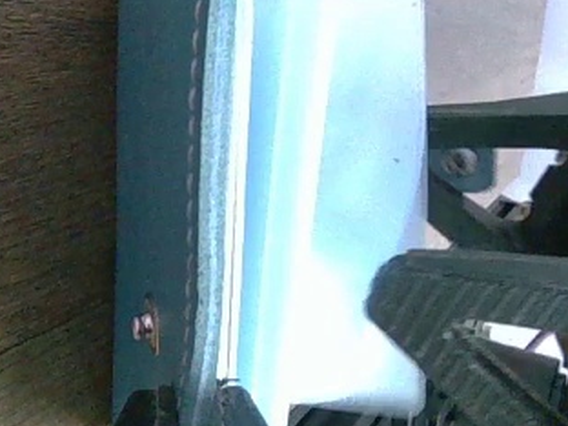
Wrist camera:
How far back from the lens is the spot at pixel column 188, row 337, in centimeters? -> 9.1 centimeters
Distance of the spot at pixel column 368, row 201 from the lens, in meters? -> 0.175 meters
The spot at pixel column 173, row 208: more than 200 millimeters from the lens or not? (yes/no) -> no
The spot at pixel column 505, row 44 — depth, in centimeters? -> 50.6 centimeters
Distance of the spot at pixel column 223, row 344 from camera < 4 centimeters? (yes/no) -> no
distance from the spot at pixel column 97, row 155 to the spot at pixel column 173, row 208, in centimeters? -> 4.2 centimeters
